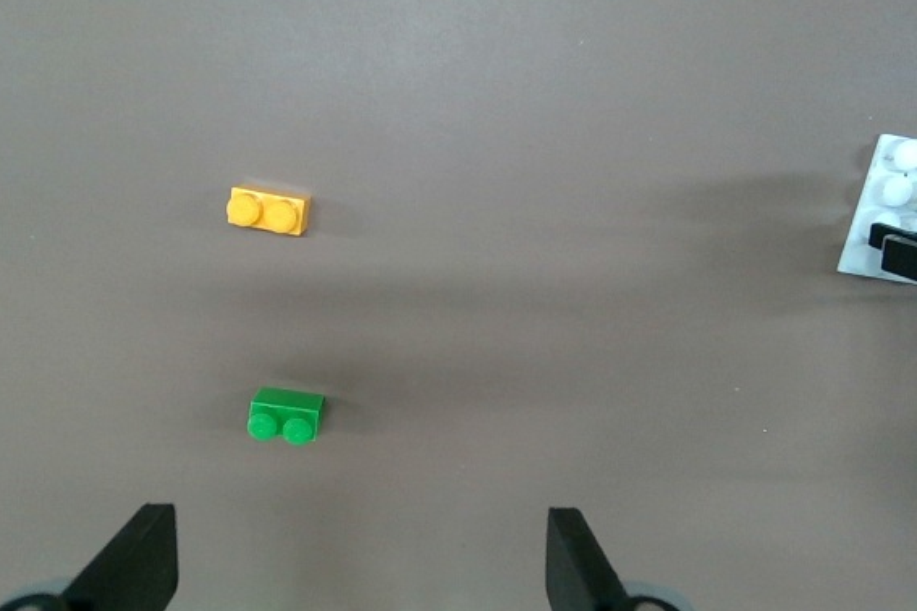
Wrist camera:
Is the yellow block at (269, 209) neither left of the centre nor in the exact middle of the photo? no
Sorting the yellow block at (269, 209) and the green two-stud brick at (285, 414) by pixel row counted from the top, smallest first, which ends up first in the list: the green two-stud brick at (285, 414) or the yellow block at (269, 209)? the yellow block
